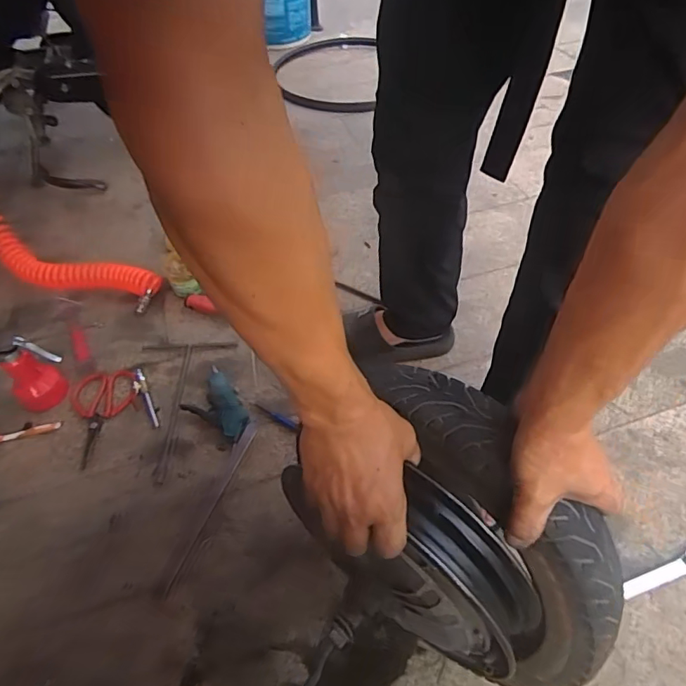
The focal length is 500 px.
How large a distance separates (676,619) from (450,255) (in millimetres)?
555

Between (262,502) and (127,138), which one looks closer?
(127,138)

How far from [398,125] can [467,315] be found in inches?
18.09

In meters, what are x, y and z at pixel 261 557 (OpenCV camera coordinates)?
(-0.113, 0.295, 0.690)

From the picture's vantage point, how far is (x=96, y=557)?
699 millimetres

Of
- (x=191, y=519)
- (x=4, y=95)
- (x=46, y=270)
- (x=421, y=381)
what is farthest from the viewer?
(x=4, y=95)

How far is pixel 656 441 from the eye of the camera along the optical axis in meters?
0.774

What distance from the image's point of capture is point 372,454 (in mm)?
350

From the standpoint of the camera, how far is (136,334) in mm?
958

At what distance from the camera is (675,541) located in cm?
67.6

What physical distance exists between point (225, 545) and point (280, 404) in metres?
0.239

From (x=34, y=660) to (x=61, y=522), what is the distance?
0.554ft

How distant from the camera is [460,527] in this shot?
39.6cm

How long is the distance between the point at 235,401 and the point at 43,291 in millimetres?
487

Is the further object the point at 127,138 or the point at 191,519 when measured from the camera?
the point at 191,519

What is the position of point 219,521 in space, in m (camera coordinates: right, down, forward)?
(-0.175, 0.253, 0.710)

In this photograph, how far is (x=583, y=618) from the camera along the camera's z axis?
0.389 meters

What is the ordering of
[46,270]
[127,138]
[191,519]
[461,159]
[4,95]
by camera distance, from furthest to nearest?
[4,95] → [46,270] → [191,519] → [461,159] → [127,138]

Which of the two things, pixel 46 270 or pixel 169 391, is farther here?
pixel 46 270

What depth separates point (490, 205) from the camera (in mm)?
1181

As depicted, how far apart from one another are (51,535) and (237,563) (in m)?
0.271

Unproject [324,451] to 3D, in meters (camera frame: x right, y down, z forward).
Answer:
(-0.013, 0.078, 0.358)

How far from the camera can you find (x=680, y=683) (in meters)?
0.579
